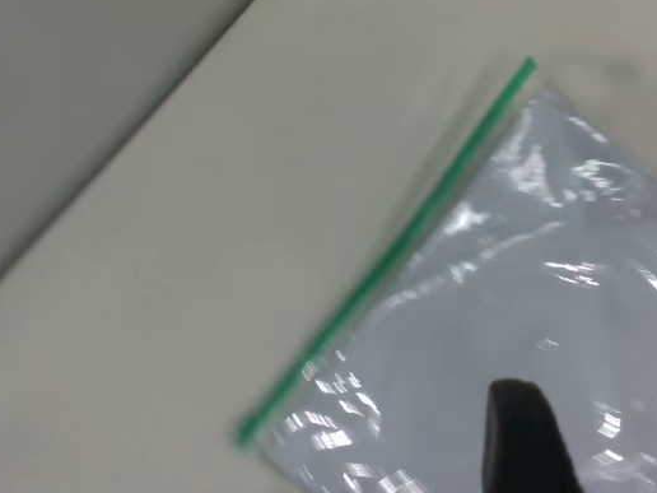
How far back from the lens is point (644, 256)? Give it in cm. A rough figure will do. 49
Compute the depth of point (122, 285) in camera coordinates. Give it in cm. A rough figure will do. 51
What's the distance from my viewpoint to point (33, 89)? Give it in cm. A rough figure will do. 43
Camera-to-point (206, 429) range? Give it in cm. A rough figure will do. 48
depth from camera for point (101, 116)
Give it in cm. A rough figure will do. 50
